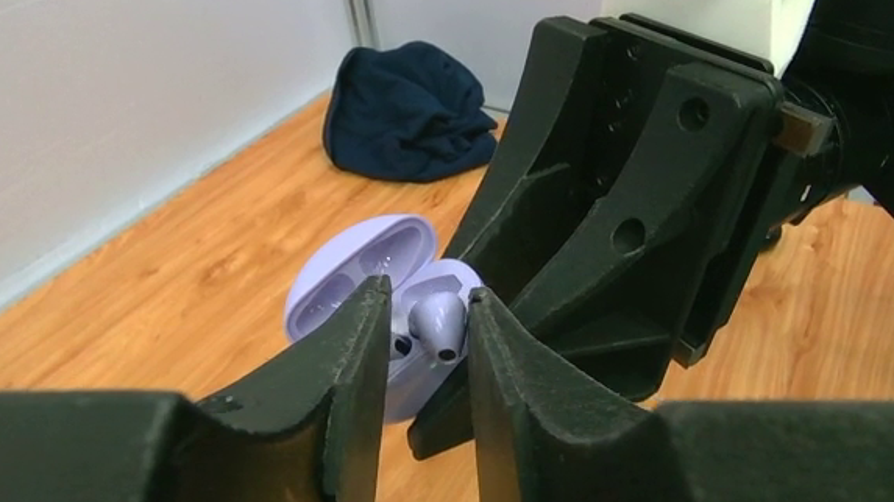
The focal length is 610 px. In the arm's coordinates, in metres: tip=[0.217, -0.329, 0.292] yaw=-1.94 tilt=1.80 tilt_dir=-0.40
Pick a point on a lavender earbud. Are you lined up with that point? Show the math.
Lavender earbud: pixel (439, 318)
Going straight down, the gripper lands at: (438, 359)
Error right in the image ≈ 0.003 m
Error up in the image ≈ -0.007 m, ignoring height (the point only appears above the landing spot because of the viewpoint)
Image right, in the arm's axes = (cos(yaw), sin(yaw)) = (cos(-1.94), sin(-1.94)) = (-0.361, -0.933)
Image up, in the arm's axes = (-sin(yaw), cos(yaw)) = (0.933, -0.361)
Move = error right * image right + error up * image up = 0.003 * (-0.361, -0.933) + (-0.007) * (0.933, -0.361) = (-0.008, 0.000) m
New position = tip + move = (0.217, -0.329) + (-0.008, 0.000) = (0.209, -0.329) m
Distance to move = sqrt((-0.008)^2 + 0.000^2) = 0.008 m
Lined up (within 0.02 m)? 0.008 < 0.02, so yes
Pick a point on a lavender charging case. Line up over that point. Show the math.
Lavender charging case: pixel (393, 245)
Going straight down, the gripper lands at: (438, 359)
Error right in the image ≈ -0.008 m
Error up in the image ≈ 0.015 m
Image right, in the arm's axes = (cos(yaw), sin(yaw)) = (cos(-1.94), sin(-1.94)) = (-0.361, -0.933)
Image up, in the arm's axes = (-sin(yaw), cos(yaw)) = (0.933, -0.361)
Move = error right * image right + error up * image up = -0.008 * (-0.361, -0.933) + 0.015 * (0.933, -0.361) = (0.017, 0.002) m
New position = tip + move = (0.217, -0.329) + (0.017, 0.002) = (0.234, -0.327) m
Distance to move = sqrt(0.017^2 + 0.002^2) = 0.017 m
Lined up before moving (within 0.02 m)? 0.017 < 0.02, so yes
